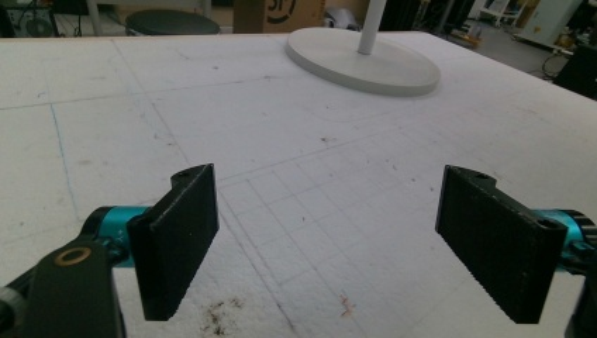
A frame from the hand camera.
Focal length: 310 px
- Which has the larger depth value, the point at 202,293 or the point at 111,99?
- The point at 111,99.
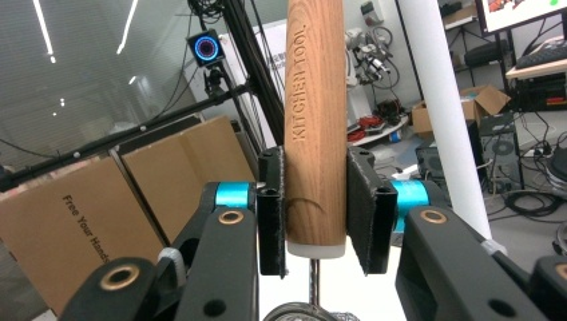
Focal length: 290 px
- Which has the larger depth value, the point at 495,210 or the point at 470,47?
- The point at 470,47.
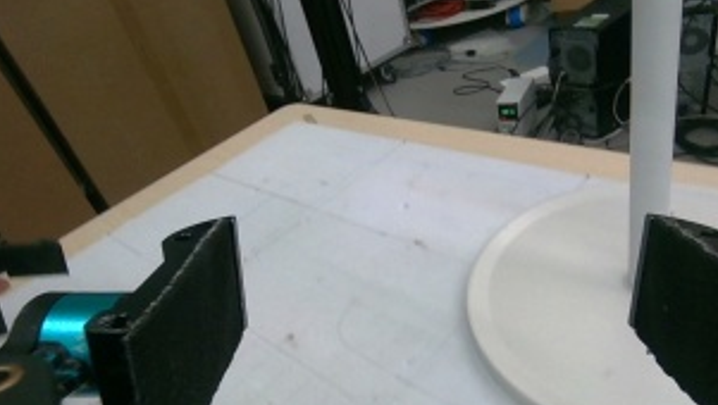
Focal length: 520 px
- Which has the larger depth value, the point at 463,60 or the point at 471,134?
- The point at 463,60.
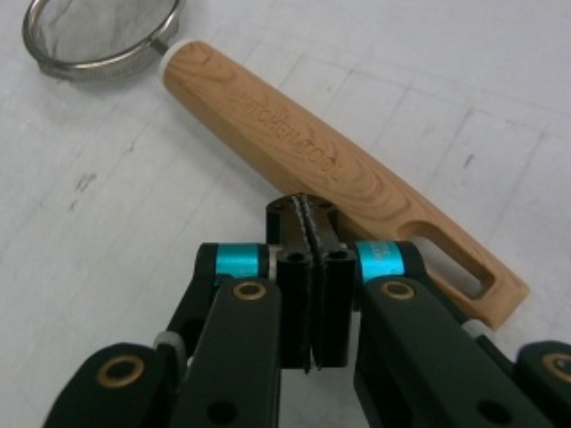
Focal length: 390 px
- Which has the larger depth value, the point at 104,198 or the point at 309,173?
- The point at 104,198.
